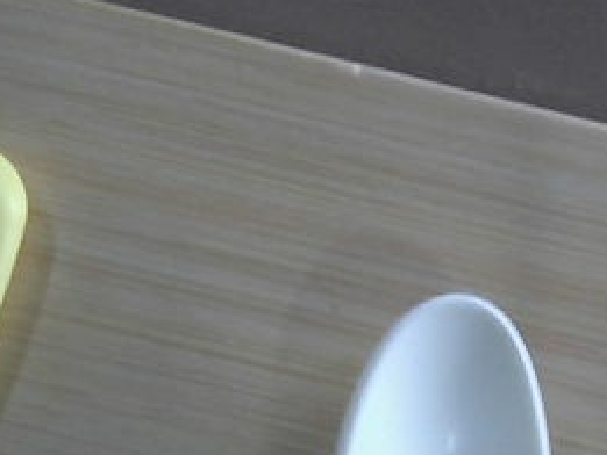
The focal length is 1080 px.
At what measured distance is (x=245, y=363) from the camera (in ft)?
0.544

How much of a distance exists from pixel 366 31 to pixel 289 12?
14 millimetres

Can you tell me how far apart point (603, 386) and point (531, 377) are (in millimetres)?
14

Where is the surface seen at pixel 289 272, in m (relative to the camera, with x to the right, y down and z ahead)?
(-0.002, 0.007, 0.168)

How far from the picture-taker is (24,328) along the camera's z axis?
0.168 meters

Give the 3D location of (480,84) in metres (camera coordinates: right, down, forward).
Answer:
(0.030, -0.025, 0.186)

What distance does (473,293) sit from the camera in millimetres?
166

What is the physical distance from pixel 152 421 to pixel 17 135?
50 millimetres

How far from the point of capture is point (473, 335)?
6.17 inches

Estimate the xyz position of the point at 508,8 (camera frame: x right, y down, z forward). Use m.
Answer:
(0.036, -0.038, 0.189)

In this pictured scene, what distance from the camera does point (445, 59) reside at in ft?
0.616

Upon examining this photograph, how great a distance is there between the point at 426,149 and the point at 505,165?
0.50 inches

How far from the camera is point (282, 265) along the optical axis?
16.8cm

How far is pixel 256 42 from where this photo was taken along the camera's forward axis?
0.175 m

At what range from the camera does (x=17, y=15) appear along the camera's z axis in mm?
178

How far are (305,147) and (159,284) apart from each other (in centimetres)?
3.1

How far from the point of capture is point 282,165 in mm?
171
